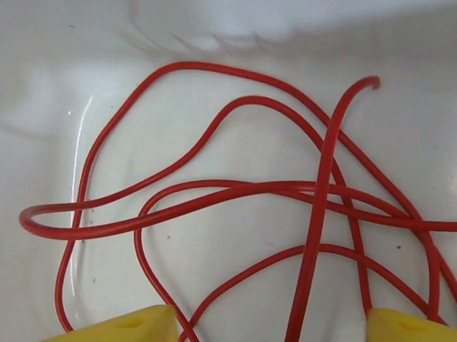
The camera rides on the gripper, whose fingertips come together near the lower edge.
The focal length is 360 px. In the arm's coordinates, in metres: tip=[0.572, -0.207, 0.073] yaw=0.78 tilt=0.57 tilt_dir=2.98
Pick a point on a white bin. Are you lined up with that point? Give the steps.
White bin: pixel (257, 10)
Where the gripper would land: (314, 284)
Gap right in the picture ~ -0.007 m
Gap up in the picture ~ 0.087 m
Picture right, in the arm's axes = (cos(yaw), sin(yaw)) = (cos(0.78), sin(0.78)) = (0.711, 0.703)
Picture up, in the arm's axes = (-sin(yaw), cos(yaw)) = (-0.703, 0.711)
Move = gap right * picture right + gap up * picture up = -0.007 * (0.711, 0.703) + 0.087 * (-0.703, 0.711) = (-0.066, 0.057) m
Goal = tip + move = (0.572, -0.207) + (-0.066, 0.057) = (0.506, -0.150) m
Distance to move = sqrt((-0.066)**2 + 0.057**2) = 0.087 m
Lined up (within 0.02 m)? 0.087 >= 0.02, so no
